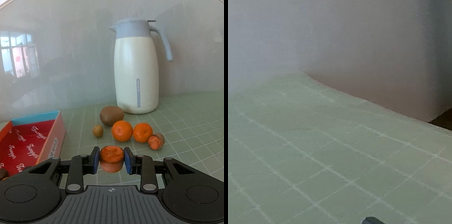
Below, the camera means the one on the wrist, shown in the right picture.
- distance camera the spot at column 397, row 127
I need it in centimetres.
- 32.1 cm
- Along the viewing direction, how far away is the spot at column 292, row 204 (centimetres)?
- 23.4 cm
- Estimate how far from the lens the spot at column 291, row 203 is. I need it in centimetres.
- 23.7 cm
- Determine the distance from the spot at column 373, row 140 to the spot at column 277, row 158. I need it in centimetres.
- 9.7 cm
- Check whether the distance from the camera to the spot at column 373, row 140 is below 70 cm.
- yes
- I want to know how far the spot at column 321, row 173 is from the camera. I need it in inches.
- 10.5 in
